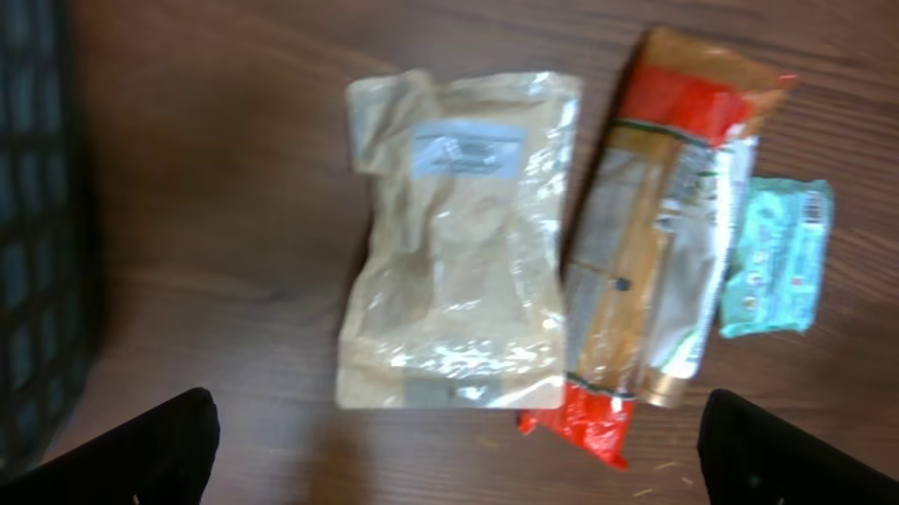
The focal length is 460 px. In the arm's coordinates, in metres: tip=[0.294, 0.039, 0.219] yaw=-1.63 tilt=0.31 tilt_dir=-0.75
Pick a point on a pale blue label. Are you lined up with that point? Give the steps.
Pale blue label: pixel (464, 147)
Where the gripper would land: (384, 235)
Offset right in the image: about 0.048 m
Offset up in the image: about 0.056 m
Image right, in the arm's axes = (cos(yaw), sin(yaw)) = (cos(-1.63), sin(-1.63)) = (-0.059, -0.998)
Image up, in the arm's axes = (-sin(yaw), cos(yaw)) = (0.998, -0.059)
Move = offset right * image right + offset up * image up = 0.048 * (-0.059, -0.998) + 0.056 * (0.998, -0.059) = (0.053, -0.051) m
Target = tip + move = (0.294, 0.039) + (0.053, -0.051) = (0.347, -0.012) m
Distance to move = sqrt(0.053^2 + (-0.051)^2) = 0.074 m
Lined up (within 0.02 m)? 0.074 >= 0.02, so no
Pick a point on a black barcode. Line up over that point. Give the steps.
Black barcode: pixel (812, 211)
Where the gripper would land: (384, 235)
Offset right in the image: about 0.330 m
Offset up in the image: about 0.015 m
Image right, in the arm's axes = (cos(yaw), sin(yaw)) = (cos(-1.63), sin(-1.63)) = (-0.059, -0.998)
Image up, in the arm's axes = (-sin(yaw), cos(yaw)) = (0.998, -0.059)
Move = offset right * image right + offset up * image up = 0.330 * (-0.059, -0.998) + 0.015 * (0.998, -0.059) = (-0.005, -0.330) m
Target = tip + move = (0.294, 0.039) + (-0.005, -0.330) = (0.289, -0.291) m
Distance to move = sqrt((-0.005)^2 + (-0.330)^2) = 0.330 m
Lined up to begin with (within 0.02 m)? 0.330 >= 0.02, so no
